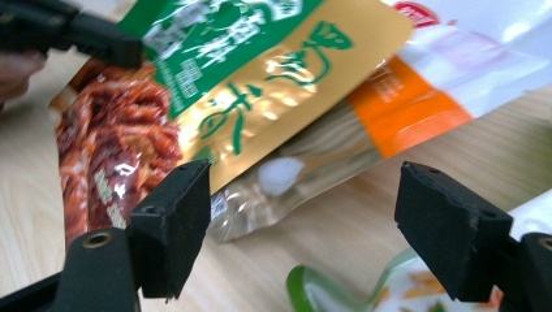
Between point (271, 212) and point (189, 124), the object deeper in the scene is point (189, 124).
The image puts point (389, 180) at a depth of 16.7 cm.
From the viewpoint of this photo, point (499, 122) is 18.0 cm away.
Relative to the camera, point (447, 172) sits at a depth of 16.5 cm.
Along the camera's viewing axis, point (198, 274) is 14.8 cm out.
Measured in 3D, the distance from point (447, 172) to point (189, 124) is 15.3 cm.
Point (375, 113) sits 13.4 cm from the camera.
